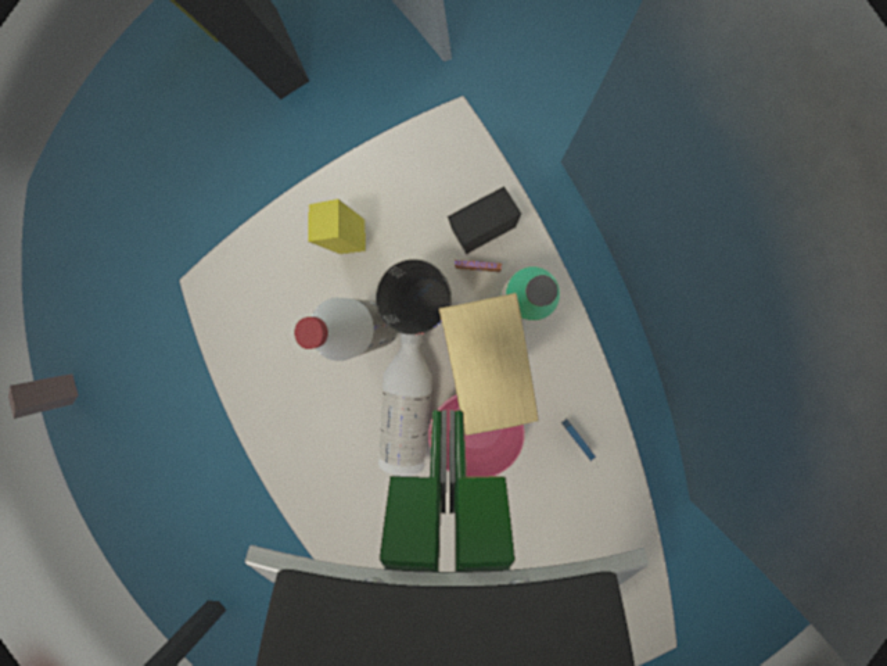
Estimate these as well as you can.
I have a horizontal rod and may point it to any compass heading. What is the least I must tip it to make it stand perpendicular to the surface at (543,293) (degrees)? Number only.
90
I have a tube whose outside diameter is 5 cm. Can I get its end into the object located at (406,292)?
yes
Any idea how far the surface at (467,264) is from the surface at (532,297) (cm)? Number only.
16
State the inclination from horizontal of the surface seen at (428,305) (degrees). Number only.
0
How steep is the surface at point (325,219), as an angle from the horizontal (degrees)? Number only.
0
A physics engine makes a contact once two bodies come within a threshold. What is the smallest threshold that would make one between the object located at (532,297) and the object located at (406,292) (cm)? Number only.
6
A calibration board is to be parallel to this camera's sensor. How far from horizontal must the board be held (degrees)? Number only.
7
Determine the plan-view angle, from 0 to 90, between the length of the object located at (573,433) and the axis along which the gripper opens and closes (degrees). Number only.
50
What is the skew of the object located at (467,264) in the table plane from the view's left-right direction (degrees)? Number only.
5
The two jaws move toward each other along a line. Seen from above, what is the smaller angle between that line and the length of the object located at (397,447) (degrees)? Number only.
85
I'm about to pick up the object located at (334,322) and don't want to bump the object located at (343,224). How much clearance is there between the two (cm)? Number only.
8
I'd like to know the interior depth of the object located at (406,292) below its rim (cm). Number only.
11
